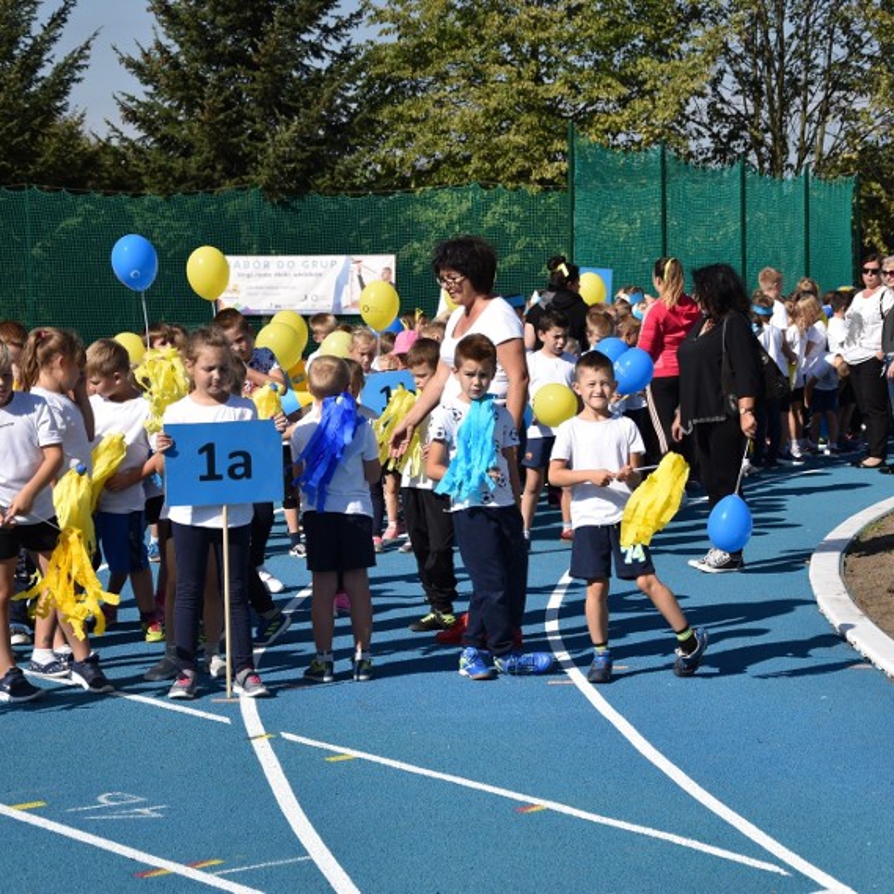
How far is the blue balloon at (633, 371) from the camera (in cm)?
1097.7
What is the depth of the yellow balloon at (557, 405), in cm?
895.3
